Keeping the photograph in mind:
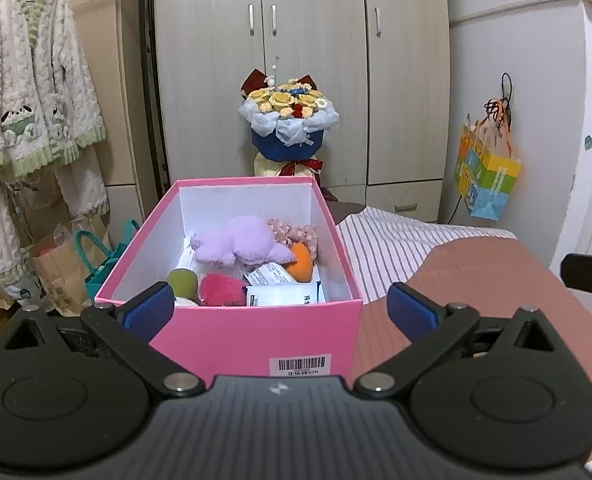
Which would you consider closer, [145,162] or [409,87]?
[409,87]

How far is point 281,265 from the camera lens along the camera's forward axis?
40.2 cm

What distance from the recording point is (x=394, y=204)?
1.256m

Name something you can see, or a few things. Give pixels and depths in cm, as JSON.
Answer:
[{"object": "pink box", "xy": [255, 334], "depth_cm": 23.2}, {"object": "flower bouquet", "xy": [289, 119], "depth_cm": 78.1}, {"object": "cream robe", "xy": [22, 110], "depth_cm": 62.4}, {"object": "orange toy", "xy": [302, 264], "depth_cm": 40.6}, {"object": "wardrobe", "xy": [299, 43], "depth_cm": 92.6}, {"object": "magenta plush", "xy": [221, 289], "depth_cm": 34.9}]

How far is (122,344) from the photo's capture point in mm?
70

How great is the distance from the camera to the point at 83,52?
0.827 metres

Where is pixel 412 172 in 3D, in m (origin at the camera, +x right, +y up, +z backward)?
(0.450, 0.250, -1.202)

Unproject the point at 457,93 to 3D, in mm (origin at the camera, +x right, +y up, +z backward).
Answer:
(623, 538, -1071)

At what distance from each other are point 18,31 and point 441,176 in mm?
1553

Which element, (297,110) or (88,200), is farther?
(88,200)

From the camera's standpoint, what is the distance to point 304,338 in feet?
0.780

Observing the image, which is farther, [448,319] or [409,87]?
[409,87]

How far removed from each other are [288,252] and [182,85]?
0.815 m

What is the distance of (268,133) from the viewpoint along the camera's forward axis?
790 millimetres

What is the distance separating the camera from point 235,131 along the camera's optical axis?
103.2cm

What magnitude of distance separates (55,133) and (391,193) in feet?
3.911

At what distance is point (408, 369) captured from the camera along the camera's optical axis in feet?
0.215

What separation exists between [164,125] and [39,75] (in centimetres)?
46.4
